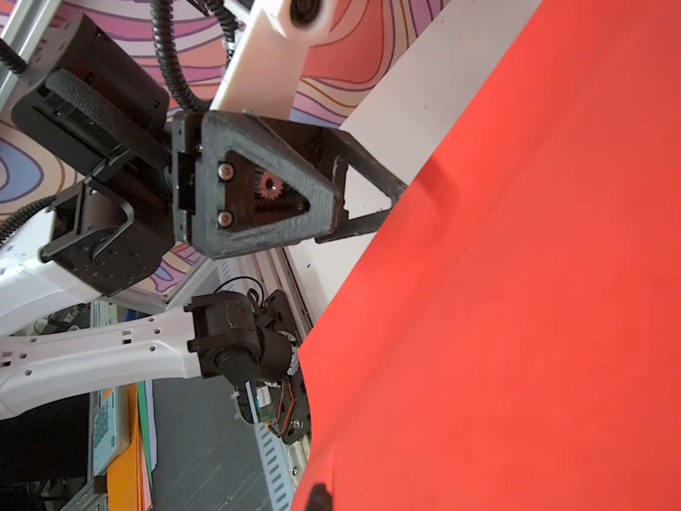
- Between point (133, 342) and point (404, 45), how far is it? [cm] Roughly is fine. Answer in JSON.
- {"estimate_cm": 57}
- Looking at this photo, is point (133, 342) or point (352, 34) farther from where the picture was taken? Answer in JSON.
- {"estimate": "point (352, 34)"}
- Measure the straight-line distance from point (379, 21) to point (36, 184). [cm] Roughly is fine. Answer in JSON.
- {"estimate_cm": 55}
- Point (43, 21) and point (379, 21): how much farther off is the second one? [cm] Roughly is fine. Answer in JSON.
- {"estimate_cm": 16}
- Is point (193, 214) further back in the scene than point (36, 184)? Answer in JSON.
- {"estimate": false}
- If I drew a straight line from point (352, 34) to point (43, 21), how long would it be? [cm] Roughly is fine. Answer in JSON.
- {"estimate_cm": 39}
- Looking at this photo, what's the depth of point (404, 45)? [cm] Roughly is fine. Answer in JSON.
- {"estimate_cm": 67}
